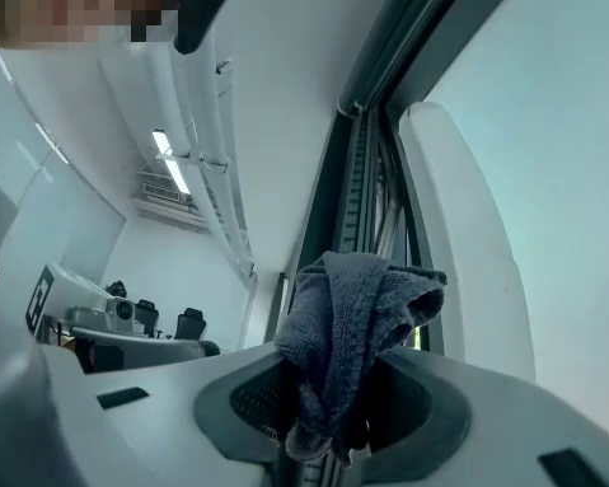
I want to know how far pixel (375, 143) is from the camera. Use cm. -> About 22.9 cm from the camera.
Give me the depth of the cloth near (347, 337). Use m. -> It's about 0.072 m away.
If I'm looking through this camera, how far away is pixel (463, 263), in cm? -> I'd say 15.7 cm.
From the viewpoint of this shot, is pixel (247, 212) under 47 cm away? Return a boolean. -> False
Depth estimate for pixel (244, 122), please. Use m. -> It's about 0.478 m away.
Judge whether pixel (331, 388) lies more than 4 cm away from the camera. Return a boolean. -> True
